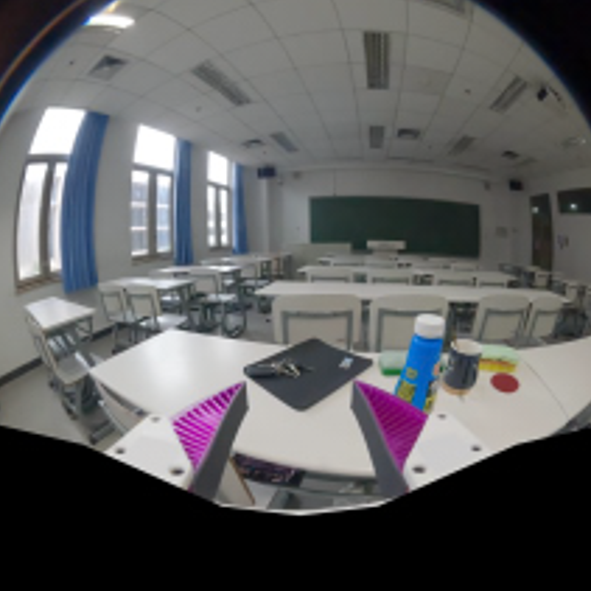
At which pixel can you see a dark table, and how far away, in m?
dark table not found
How far is the spot at column 166, row 303 located from the long green chalkboard at column 393, row 225?
5.08 m
